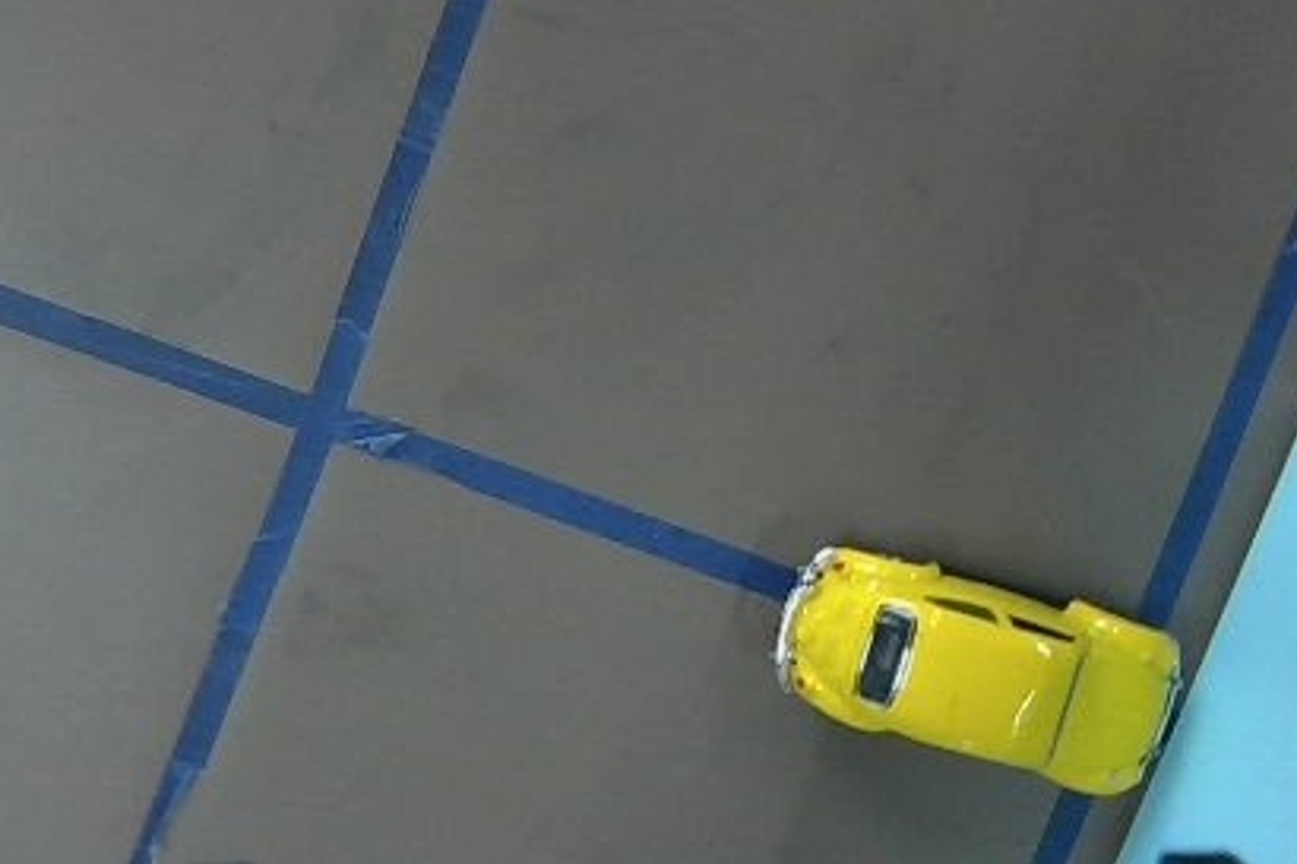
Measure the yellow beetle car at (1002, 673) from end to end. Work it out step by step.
Physical size ~ 10.6 cm
Edges: (783, 611), (1166, 720)
Size in pixels = sqrt((1166 - 783)**2 + (720 - 611)**2) = 398 px
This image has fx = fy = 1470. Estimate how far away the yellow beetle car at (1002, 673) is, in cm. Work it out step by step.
Distance = focal length * physical size / size in pixels = 1470 * 10.6 / 398 = 39.2 cm
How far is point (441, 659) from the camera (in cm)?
40.4
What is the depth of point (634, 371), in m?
0.399
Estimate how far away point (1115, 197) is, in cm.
40.2
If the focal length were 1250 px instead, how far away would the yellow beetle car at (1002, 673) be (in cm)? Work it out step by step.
Distance = focal length * physical size / size in pixels = 1250 * 10.6 / 398 = 33.3 cm
